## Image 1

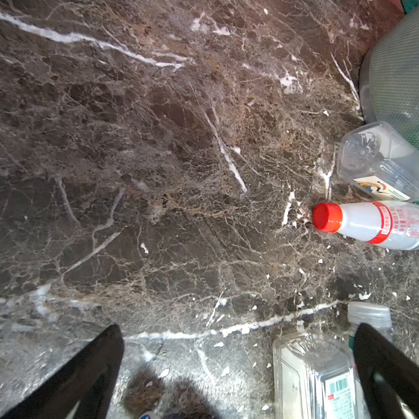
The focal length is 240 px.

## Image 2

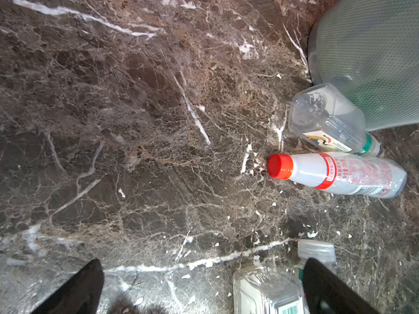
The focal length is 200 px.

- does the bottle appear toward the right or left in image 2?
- Right
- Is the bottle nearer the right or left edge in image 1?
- Right
